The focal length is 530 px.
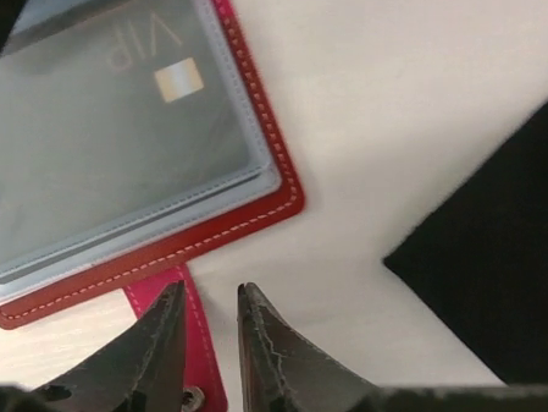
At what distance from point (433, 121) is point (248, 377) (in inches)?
3.68

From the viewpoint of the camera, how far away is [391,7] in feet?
0.49

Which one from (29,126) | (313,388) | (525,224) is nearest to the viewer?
(313,388)

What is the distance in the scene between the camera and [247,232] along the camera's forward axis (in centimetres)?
15.6

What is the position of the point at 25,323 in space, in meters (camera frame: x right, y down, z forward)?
(-0.078, 0.037, 0.156)

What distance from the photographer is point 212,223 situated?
151 mm

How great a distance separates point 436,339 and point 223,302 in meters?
0.07

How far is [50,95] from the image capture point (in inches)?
5.29

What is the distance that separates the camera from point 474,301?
0.17 m

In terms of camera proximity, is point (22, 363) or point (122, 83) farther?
point (22, 363)

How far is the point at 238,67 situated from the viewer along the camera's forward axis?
0.466 feet

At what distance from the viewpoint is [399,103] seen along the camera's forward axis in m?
0.15

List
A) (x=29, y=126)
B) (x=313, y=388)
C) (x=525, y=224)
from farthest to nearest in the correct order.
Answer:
1. (x=525, y=224)
2. (x=29, y=126)
3. (x=313, y=388)

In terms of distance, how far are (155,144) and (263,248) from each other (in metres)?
0.05

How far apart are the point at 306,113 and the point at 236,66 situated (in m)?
0.03

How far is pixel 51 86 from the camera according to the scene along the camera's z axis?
0.440ft

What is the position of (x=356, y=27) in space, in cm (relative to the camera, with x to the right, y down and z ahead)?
(2.2, -4.8, 14.8)

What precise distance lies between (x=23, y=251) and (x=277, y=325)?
0.267 feet

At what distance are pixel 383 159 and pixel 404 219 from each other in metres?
0.02

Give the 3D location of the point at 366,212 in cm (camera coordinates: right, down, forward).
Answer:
(2.7, 0.2, 16.3)

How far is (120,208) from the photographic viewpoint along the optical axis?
0.14 m

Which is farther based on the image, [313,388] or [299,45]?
[299,45]

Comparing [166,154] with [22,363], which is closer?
[166,154]
